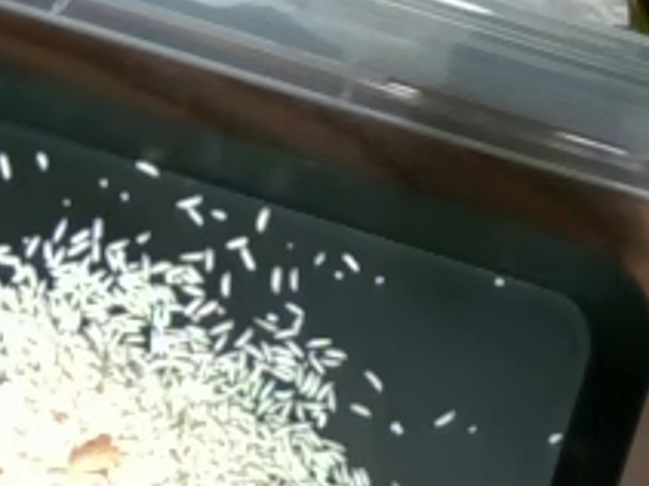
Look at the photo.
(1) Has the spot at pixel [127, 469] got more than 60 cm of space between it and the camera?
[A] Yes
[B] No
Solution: [B] No
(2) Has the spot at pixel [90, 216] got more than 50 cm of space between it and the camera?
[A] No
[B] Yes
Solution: [A] No
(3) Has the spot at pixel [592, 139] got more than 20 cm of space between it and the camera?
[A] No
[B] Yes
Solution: [B] Yes
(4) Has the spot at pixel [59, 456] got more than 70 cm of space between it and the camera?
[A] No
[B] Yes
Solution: [A] No
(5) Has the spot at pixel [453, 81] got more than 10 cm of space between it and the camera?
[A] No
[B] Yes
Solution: [B] Yes
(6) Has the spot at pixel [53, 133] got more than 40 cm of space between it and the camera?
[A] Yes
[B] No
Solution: [B] No
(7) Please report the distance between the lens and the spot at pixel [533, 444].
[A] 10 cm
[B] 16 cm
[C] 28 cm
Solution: [C] 28 cm
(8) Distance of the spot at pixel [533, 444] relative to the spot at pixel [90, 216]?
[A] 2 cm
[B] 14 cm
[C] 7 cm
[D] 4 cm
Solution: [B] 14 cm
